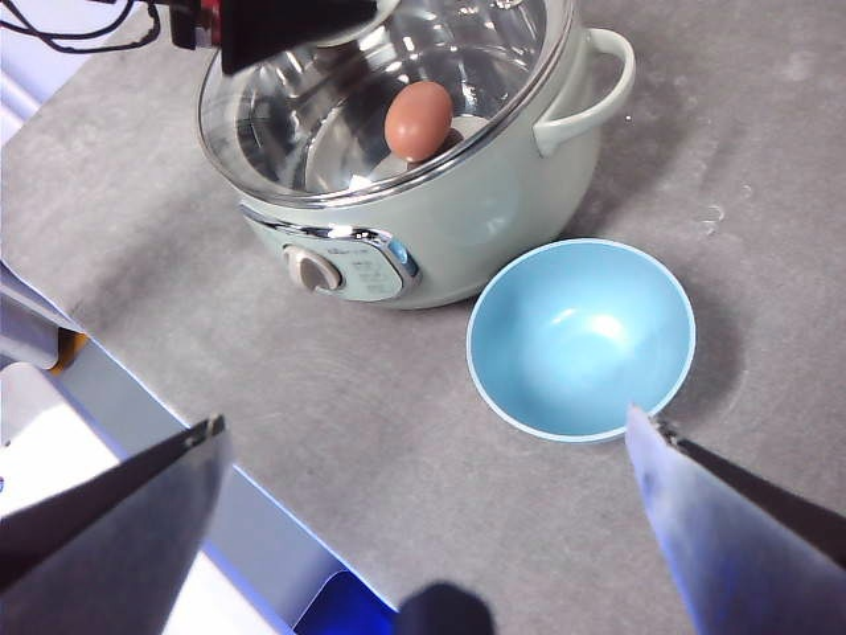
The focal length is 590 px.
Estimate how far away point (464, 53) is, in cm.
43.5
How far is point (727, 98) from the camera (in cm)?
42.8
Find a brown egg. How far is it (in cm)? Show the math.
Location: (419, 119)
Opposite edges: (385, 122), (451, 122)
Size in pixels = 451 - 385 = 66 px
Real size ~ 4.5 cm
Distance from the camera = focal length * real size / size in pixels = 590 * 4.5 / 66 = 40.2 cm
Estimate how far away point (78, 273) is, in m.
0.569
